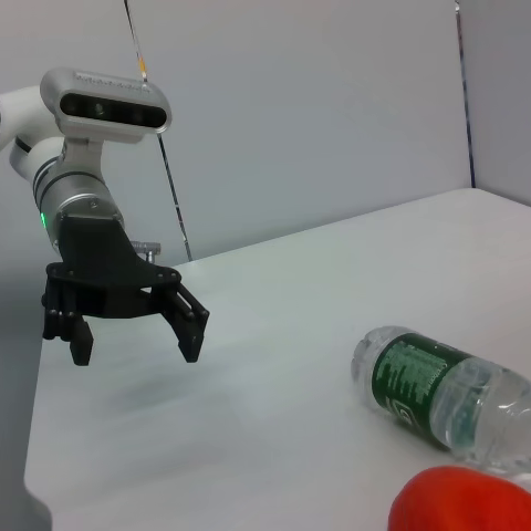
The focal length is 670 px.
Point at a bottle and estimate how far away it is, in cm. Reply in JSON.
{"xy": [466, 403], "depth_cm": 40.2}
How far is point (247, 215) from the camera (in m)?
0.893
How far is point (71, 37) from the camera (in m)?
0.769
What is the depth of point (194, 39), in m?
0.810
